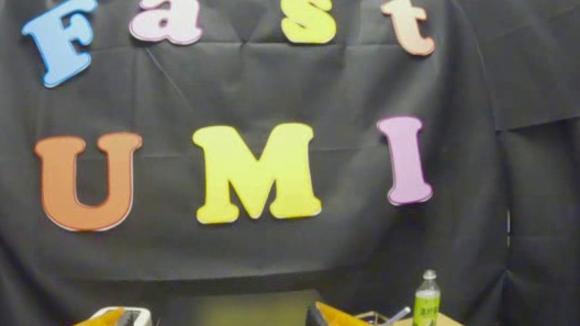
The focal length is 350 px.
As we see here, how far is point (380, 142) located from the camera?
3.594ft

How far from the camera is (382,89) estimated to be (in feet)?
3.75

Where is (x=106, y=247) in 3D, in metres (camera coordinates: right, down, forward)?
(-0.482, 0.261, 0.824)

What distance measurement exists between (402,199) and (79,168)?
3.168 ft

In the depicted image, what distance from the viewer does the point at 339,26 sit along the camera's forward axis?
1.16 m

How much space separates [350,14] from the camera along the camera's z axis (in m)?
1.19

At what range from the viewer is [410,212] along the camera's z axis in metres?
1.08

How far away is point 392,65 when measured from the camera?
116.8 centimetres

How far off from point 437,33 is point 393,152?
63.5cm

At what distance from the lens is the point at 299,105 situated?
1073mm

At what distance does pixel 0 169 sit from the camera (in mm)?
743

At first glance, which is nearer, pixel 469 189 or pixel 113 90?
pixel 113 90

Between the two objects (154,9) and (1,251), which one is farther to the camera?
(154,9)

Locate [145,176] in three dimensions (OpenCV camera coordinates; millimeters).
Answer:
(-389, 40, 902)

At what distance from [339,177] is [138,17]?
33.99 inches

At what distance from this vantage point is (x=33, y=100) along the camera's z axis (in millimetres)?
831

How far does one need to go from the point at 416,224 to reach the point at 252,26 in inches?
35.53

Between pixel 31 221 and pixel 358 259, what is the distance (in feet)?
3.14

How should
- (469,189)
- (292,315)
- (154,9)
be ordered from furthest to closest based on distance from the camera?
(469,189) → (154,9) → (292,315)

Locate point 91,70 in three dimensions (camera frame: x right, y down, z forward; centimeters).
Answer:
(-58.0, -32.8, 90.6)

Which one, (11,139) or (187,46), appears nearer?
(11,139)

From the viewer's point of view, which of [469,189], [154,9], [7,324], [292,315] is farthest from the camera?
[469,189]

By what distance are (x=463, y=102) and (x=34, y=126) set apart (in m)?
1.44
